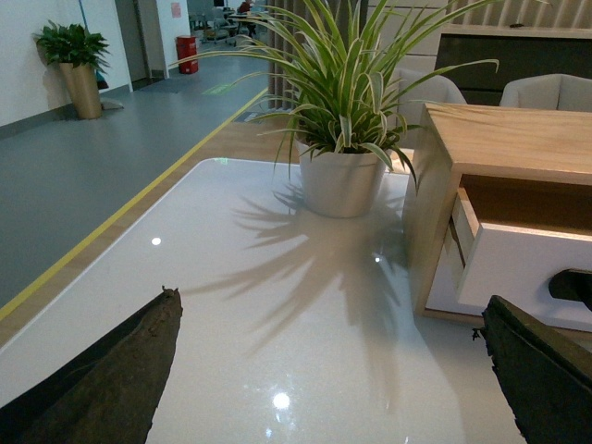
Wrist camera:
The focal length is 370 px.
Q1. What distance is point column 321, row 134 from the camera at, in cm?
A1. roughly 61.8cm

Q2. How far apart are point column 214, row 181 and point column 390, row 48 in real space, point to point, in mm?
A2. roughly 452mm

